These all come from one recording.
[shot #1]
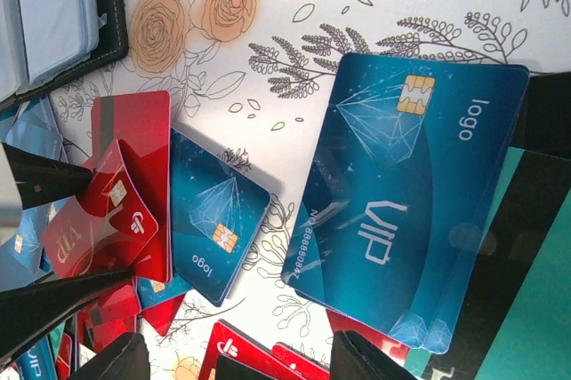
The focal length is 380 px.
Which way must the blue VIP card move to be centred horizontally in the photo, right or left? left
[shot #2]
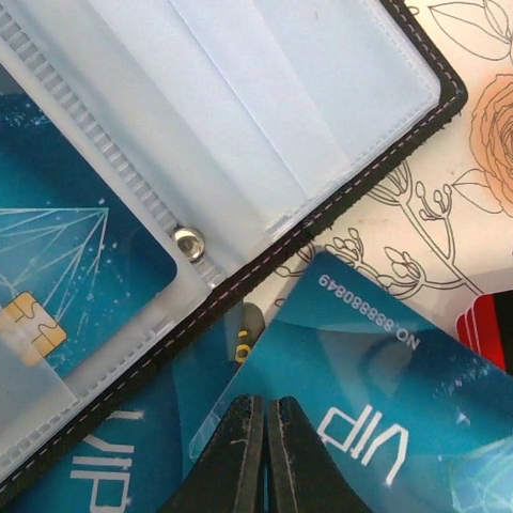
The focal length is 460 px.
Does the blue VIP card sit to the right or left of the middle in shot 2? right
